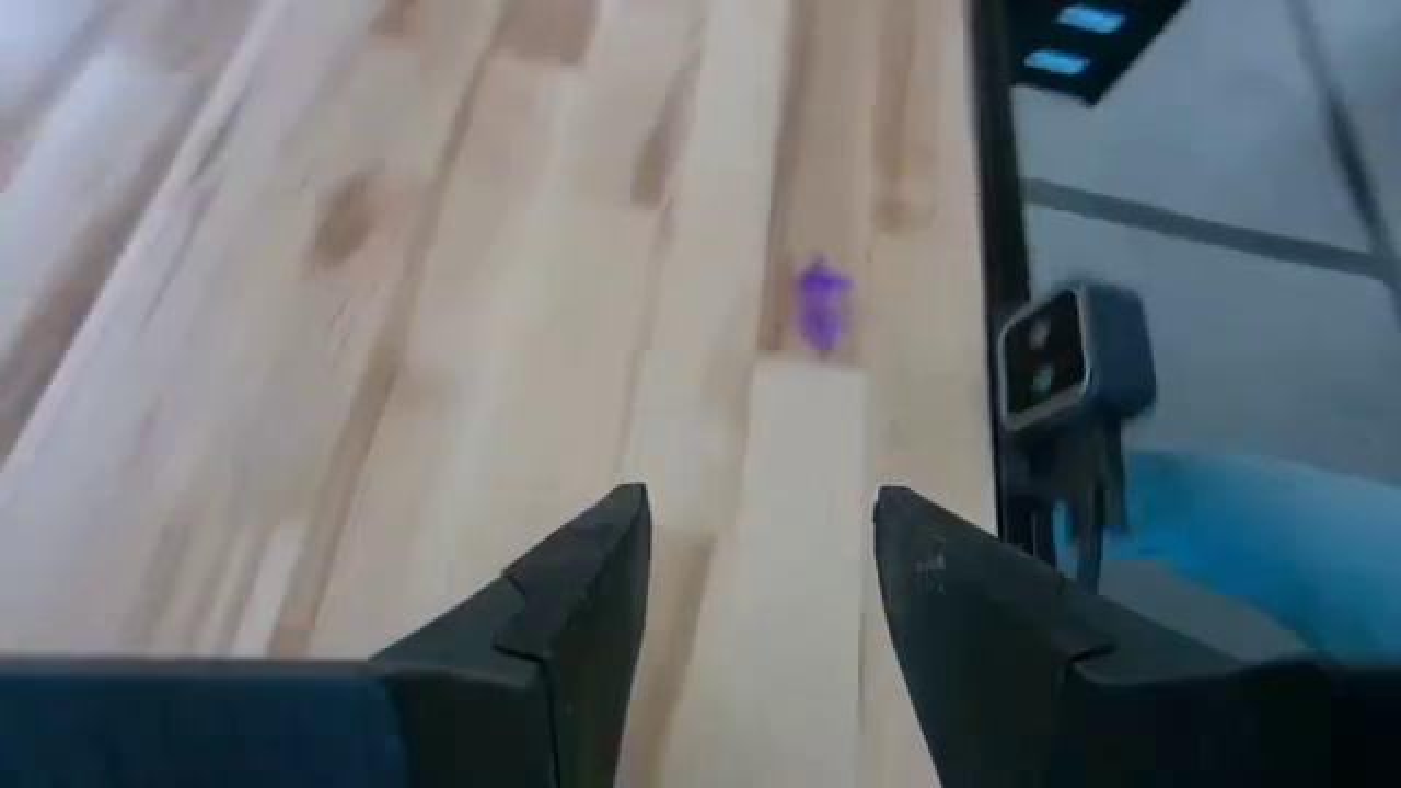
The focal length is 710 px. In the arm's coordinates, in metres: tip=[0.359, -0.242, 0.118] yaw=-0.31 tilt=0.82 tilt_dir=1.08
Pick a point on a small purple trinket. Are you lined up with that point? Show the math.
Small purple trinket: at (824, 285)
Spot straight below the gripper: (663, 636)
Error right in the picture ≈ 0.062 m
Error up in the picture ≈ 0.135 m
Picture right, in the arm's axes = (cos(yaw), sin(yaw)) = (cos(-0.31), sin(-0.31)) = (0.952, -0.305)
Picture up, in the arm's axes = (-sin(yaw), cos(yaw)) = (0.305, 0.952)
Move = error right × picture right + error up × picture up = 0.062 × (0.952, -0.305) + 0.135 × (0.305, 0.952) = (0.100, 0.110) m
Goal = tip + move = (0.359, -0.242) + (0.100, 0.110) = (0.459, -0.132) m
Distance to move = √(0.100² + 0.110²) = 0.149 m
Lined up (within 0.02 m)? 0.149 ≥ 0.02, so no
